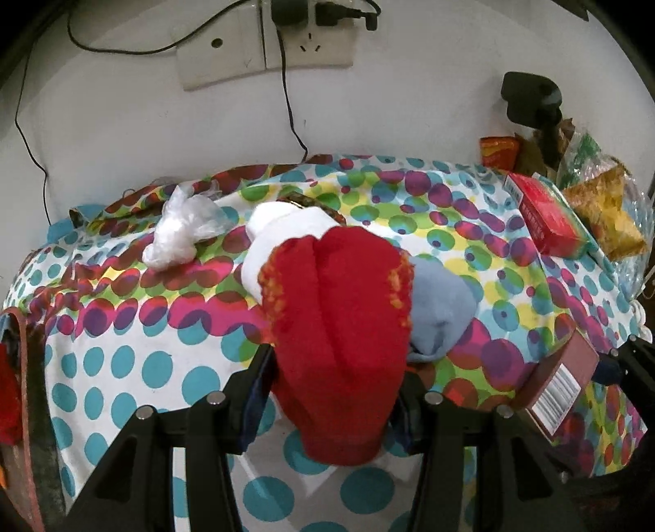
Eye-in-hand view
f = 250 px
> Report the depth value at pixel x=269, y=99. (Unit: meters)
0.201
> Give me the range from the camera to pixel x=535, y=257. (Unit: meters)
0.148
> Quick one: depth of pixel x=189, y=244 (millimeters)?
162
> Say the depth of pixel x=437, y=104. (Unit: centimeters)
21.8
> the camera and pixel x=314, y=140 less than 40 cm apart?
Yes
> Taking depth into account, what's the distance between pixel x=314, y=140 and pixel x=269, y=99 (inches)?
2.7
